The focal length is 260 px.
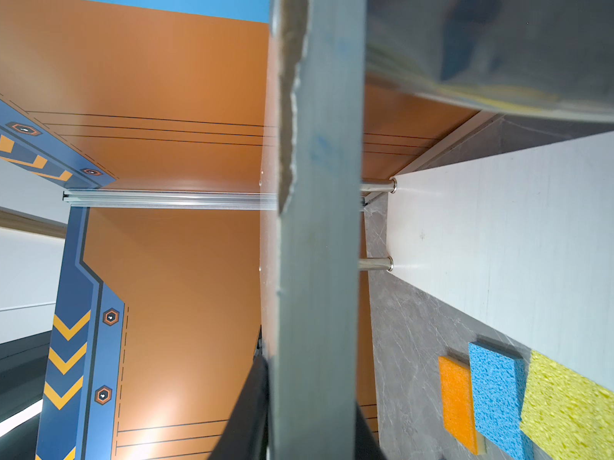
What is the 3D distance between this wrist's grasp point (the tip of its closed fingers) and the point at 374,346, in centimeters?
78.8

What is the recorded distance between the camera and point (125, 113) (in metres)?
0.43

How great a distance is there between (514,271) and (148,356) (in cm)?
89.7

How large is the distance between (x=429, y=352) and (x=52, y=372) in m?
0.99

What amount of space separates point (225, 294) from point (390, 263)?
0.53m

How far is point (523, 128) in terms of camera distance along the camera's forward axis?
34.8cm

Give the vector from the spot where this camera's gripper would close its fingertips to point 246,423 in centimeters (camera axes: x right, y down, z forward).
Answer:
(-1.1, -0.3, -3.0)

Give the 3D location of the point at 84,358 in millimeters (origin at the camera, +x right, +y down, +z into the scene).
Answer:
(-638, 345, 730)

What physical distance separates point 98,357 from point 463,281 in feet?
3.09

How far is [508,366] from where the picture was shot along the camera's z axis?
0.36 metres

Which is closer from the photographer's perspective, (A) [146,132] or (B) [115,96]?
(B) [115,96]

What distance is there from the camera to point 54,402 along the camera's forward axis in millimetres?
702

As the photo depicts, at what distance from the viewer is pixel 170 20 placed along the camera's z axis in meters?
0.27

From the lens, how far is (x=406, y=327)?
0.63 m

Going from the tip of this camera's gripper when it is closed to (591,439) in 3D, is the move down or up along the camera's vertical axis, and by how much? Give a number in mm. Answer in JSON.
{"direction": "down", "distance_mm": 149}

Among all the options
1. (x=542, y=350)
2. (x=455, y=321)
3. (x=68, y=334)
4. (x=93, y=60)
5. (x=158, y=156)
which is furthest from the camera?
(x=68, y=334)

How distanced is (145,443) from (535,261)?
985 mm

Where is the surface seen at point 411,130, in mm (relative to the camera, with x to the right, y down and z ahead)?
(201, -182, 500)

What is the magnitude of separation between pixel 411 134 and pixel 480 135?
4.84 inches

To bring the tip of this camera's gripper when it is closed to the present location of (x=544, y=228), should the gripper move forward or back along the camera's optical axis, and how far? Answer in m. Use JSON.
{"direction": "forward", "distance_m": 0.164}

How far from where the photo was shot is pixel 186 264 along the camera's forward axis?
32.25 inches

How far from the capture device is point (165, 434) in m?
0.74

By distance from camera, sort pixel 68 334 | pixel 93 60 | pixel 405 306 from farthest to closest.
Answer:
pixel 68 334 → pixel 405 306 → pixel 93 60

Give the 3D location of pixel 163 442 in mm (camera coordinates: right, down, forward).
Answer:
(-409, 568, 739)

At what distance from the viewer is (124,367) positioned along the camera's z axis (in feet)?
2.45

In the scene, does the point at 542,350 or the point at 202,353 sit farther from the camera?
the point at 202,353
